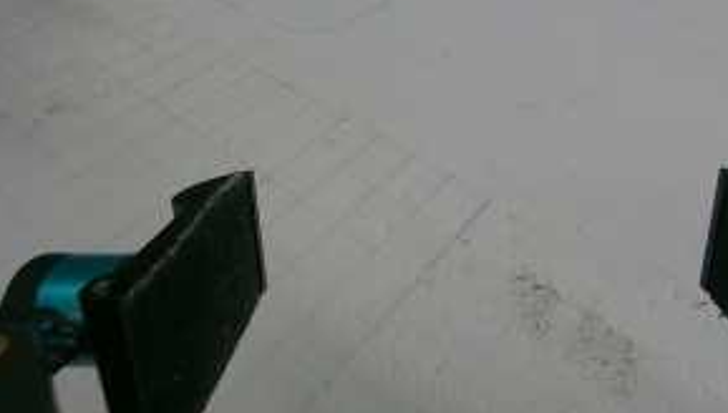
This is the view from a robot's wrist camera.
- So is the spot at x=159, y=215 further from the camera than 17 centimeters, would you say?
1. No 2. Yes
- 2.
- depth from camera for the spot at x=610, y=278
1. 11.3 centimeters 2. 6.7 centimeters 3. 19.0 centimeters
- 3.
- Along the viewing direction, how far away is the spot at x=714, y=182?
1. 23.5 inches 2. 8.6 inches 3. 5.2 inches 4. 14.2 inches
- 2.
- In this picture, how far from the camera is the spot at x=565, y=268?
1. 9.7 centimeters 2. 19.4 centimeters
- 2.
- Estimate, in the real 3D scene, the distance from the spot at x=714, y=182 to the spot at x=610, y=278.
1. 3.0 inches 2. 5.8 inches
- 1.
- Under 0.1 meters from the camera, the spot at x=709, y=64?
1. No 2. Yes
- 1.
